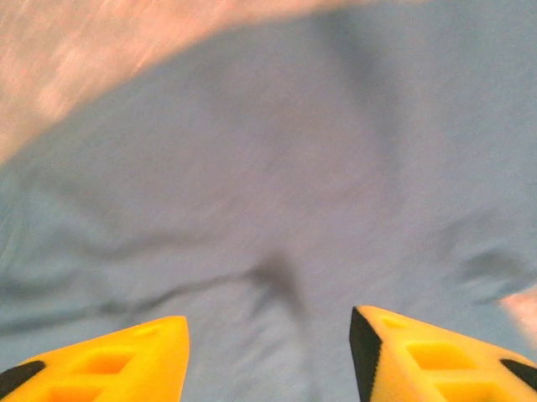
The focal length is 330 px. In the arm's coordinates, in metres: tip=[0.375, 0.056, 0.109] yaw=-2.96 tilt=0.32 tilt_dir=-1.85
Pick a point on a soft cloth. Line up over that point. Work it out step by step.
Soft cloth: at (306, 169)
Spot straight below the gripper: (245, 234)
Gap right in the image: about 0.036 m
Gap up in the image: about 0.037 m
Image right, in the arm's axes = (cos(yaw), sin(yaw)) = (cos(-2.96), sin(-2.96)) = (-0.984, -0.181)
Image up, in the arm's axes = (-sin(yaw), cos(yaw)) = (0.181, -0.984)
Move = gap right * image right + gap up * image up = 0.036 * (-0.984, -0.181) + 0.037 * (0.181, -0.984) = (-0.029, -0.043) m
Goal = tip + move = (0.375, 0.056) + (-0.029, -0.043) = (0.346, 0.013) m
Distance to move = sqrt((-0.029)^2 + (-0.043)^2) = 0.052 m
Lined up to begin with (within 0.02 m)? 0.052 >= 0.02, so no
